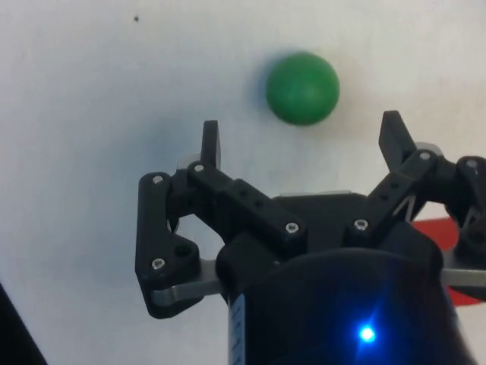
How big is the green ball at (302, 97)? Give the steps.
Physical size ≈ 4.1 cm
Edge pixels: (302, 52), (302, 125)
Size in the image = 125 - 52 = 73 px
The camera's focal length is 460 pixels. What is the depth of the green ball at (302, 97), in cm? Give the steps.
Distance from the camera = focal length × physical size / size in the image = 460 × 4.1 / 73 = 25.8 cm
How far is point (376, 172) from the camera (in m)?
0.34
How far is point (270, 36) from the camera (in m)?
0.28
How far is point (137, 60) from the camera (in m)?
0.29
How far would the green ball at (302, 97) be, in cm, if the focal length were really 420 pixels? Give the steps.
Distance from the camera = focal length × physical size / size in the image = 420 × 4.1 / 73 = 23.6 cm
